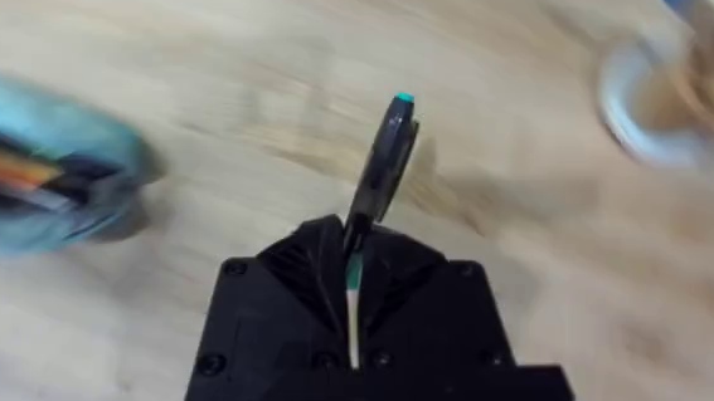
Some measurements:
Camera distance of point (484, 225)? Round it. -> 35cm
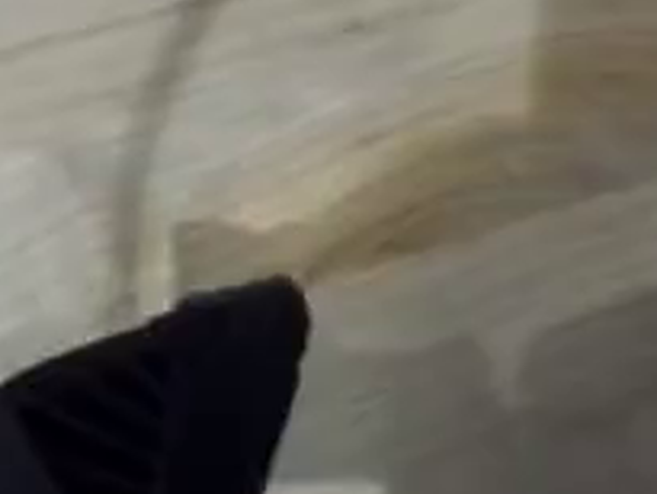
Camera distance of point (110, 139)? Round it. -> 25cm
